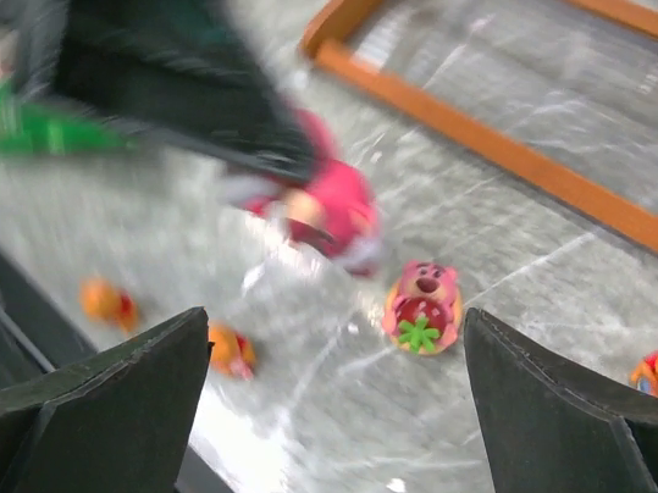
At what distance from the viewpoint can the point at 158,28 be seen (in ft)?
0.464

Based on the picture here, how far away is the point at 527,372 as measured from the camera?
9.1 centimetres

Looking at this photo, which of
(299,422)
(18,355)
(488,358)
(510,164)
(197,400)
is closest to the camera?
(488,358)

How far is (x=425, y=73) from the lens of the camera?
41.7cm

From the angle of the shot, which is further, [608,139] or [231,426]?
[608,139]

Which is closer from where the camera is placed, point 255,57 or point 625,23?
point 255,57

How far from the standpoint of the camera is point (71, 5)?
130 millimetres

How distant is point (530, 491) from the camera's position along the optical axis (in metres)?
0.089

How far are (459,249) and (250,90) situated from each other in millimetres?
240

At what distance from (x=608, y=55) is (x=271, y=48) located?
29.7 cm

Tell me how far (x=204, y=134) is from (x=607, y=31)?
15.97 inches

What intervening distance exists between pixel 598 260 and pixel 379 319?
0.162 meters

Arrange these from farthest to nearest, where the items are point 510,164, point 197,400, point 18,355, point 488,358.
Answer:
1. point 18,355
2. point 510,164
3. point 197,400
4. point 488,358

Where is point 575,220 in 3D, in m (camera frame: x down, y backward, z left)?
(-0.019, -0.345, -0.182)

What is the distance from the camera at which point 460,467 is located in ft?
0.969

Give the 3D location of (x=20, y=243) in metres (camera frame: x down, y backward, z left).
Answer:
(-0.002, -0.419, 0.264)

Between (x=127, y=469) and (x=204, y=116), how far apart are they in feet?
0.326

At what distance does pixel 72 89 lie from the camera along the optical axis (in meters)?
0.138

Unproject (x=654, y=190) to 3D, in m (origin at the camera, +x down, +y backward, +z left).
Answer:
(-0.041, -0.343, -0.243)

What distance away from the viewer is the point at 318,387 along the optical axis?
0.330m

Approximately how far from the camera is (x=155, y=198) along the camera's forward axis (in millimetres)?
413

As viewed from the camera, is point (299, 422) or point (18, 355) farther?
point (18, 355)

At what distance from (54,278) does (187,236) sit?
4.56 inches
